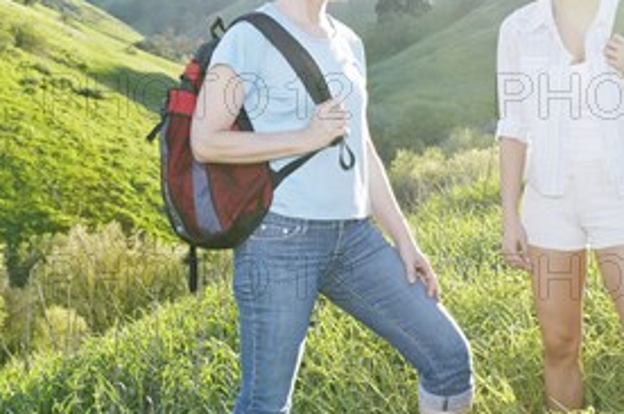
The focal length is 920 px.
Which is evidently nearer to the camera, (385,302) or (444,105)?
(385,302)

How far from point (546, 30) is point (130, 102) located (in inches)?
2897

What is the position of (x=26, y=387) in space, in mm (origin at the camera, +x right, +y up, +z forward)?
(-1758, -1107, 5629)

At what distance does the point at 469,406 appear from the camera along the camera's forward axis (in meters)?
3.34

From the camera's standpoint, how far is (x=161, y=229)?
180 feet

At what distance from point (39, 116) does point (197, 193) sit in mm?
63580

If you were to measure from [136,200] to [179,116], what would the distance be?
2144 inches

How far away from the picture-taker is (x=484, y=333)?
4766 millimetres

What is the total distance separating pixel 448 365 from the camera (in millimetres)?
3243

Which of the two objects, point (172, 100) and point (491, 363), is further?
point (491, 363)

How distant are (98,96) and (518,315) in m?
71.0

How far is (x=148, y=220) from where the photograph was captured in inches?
2135

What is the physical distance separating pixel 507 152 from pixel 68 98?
69.4 m

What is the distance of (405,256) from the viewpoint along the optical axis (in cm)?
336

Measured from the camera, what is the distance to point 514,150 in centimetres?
354

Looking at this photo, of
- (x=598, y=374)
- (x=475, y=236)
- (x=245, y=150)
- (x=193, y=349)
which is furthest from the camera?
(x=475, y=236)

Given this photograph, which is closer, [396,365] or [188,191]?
[188,191]

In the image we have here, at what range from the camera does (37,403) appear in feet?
17.6

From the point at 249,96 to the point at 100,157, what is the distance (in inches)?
2303

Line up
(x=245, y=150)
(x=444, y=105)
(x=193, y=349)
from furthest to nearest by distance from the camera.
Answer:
(x=444, y=105), (x=193, y=349), (x=245, y=150)

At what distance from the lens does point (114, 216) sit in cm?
5342

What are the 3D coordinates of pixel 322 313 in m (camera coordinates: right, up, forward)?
(0.06, -0.62, 5.43)

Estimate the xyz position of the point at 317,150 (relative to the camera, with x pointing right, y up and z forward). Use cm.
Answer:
(2, 19, 300)
